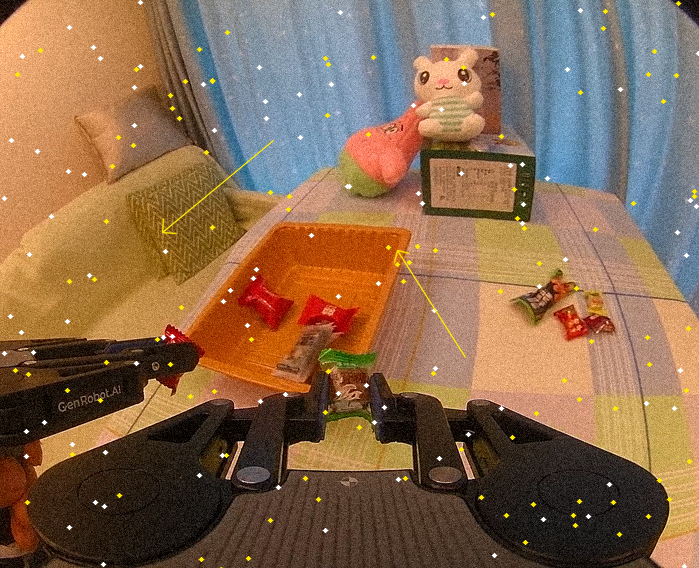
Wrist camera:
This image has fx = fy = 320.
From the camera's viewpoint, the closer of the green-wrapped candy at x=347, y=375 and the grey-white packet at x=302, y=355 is the green-wrapped candy.
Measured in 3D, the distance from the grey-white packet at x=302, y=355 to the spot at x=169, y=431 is 10.9 inches.
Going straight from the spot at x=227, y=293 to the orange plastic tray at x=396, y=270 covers 8.4 inches.
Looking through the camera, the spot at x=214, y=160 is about 53.4 inches away.
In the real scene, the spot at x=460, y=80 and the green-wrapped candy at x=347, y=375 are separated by 21.3 inches, point to point.
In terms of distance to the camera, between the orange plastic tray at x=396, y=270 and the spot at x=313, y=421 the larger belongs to the orange plastic tray at x=396, y=270.
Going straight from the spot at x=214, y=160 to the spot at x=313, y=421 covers 62.2 inches.
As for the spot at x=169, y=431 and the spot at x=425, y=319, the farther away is the spot at x=425, y=319.
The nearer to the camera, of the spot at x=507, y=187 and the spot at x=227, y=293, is the spot at x=227, y=293.
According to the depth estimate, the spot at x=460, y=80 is 17.2 inches from the camera.
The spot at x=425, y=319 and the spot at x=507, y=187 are 11.8 inches apart.
